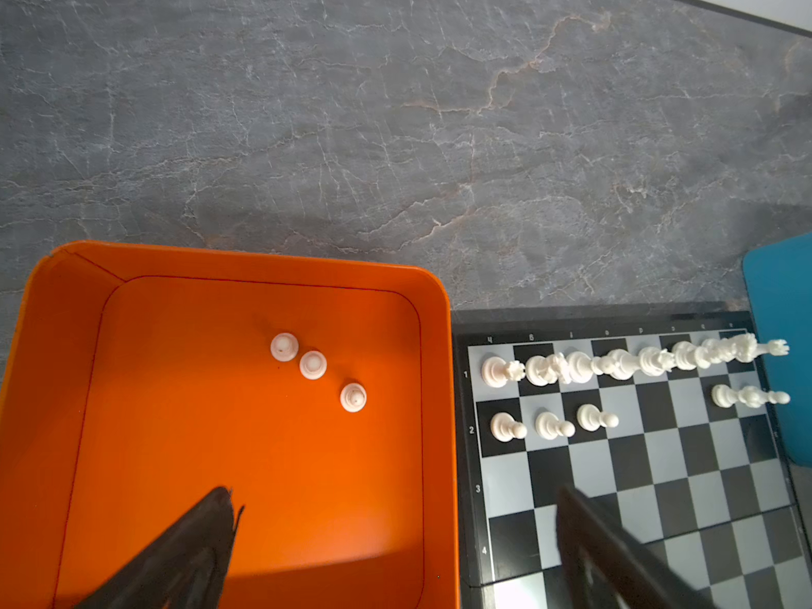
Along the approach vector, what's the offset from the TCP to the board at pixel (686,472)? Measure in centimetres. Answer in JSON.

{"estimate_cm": 10.6}

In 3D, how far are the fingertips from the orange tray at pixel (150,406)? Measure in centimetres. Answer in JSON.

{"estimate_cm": 16.1}

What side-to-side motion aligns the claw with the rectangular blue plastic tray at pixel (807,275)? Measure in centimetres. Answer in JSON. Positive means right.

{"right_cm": 33.7}

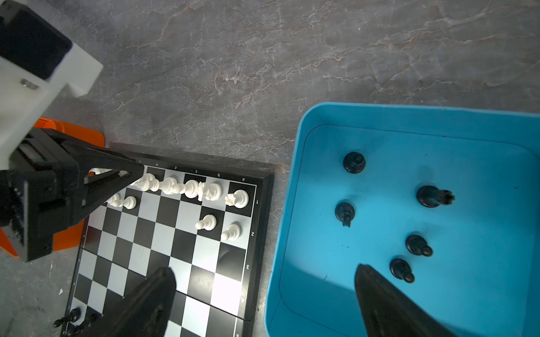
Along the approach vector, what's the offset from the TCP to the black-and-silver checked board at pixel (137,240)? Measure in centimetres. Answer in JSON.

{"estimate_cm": 11.9}

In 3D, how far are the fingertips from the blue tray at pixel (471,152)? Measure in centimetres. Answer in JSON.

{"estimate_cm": 19.8}

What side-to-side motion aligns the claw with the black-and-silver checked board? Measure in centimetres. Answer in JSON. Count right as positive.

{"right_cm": -16.0}

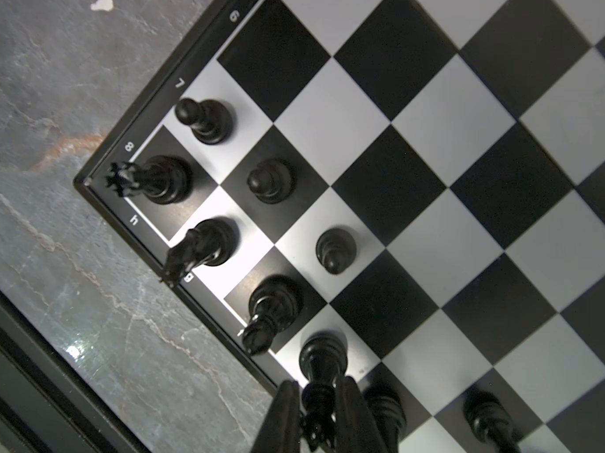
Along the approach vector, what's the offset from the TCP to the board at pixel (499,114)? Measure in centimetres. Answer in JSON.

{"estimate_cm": 5.0}

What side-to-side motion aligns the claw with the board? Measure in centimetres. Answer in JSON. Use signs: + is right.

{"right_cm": 6.8}

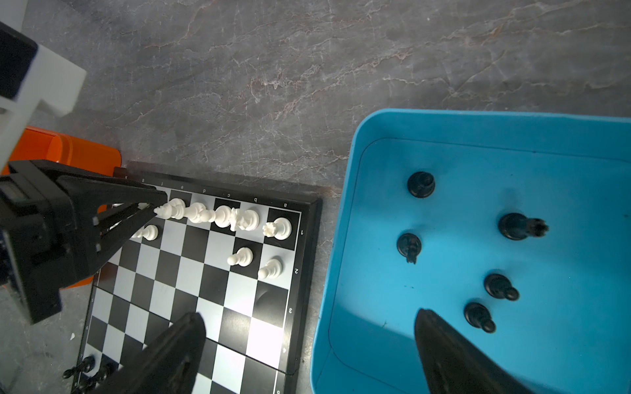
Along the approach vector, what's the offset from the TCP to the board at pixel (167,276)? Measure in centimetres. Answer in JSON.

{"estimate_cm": 11.4}

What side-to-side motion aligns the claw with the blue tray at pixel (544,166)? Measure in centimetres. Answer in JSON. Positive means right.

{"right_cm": 16.6}

